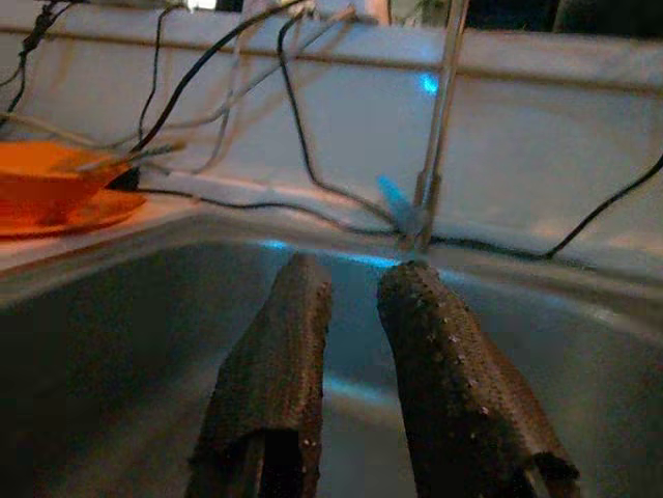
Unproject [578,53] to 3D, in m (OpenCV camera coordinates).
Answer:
(0.241, -0.184, 0.396)

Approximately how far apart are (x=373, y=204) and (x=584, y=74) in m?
0.25

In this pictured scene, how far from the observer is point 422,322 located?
0.08m

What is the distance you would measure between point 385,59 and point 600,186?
0.27m

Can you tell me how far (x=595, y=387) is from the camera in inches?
13.91

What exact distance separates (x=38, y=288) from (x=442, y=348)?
0.30 m

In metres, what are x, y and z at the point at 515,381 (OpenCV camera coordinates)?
(0.029, 0.021, 0.064)

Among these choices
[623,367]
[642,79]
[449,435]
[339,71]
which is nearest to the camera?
[449,435]

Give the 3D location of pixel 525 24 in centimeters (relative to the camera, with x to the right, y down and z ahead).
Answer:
(20.7, -23.1, 43.2)

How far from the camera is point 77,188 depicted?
1.210ft

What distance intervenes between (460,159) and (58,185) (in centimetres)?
39.9

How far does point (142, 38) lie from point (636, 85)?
21.70 inches

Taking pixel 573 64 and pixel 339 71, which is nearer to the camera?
pixel 573 64

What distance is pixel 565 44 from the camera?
39.6 centimetres

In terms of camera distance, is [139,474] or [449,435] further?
[139,474]

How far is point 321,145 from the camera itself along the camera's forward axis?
50.6 cm

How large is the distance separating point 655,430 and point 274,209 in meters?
0.43

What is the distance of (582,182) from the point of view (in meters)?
0.44

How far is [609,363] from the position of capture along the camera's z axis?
346 millimetres

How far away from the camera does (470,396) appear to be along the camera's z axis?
0.06 m

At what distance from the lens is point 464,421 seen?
60mm

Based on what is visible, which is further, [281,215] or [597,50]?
[281,215]

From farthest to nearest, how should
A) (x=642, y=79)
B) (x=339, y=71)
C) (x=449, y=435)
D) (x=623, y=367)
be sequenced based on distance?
(x=339, y=71), (x=642, y=79), (x=623, y=367), (x=449, y=435)
